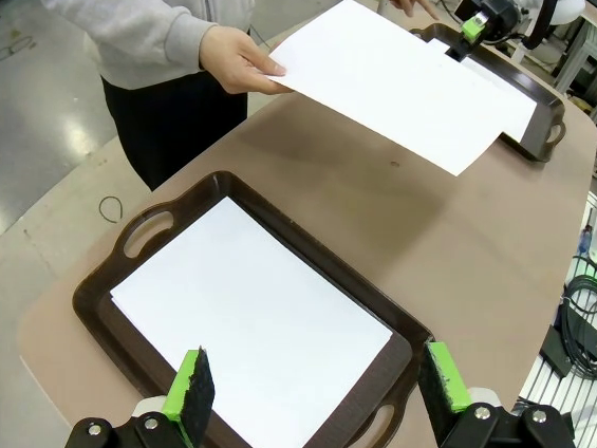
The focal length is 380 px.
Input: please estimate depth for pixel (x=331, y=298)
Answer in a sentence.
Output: I'd estimate 18.9 in.
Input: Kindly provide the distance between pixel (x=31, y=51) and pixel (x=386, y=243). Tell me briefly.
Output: Roughly 110.6 in in a straight line.
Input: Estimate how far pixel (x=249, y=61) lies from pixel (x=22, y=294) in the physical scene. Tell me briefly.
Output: Around 56.8 in.
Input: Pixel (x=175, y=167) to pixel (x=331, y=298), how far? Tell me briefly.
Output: roughly 22.9 in
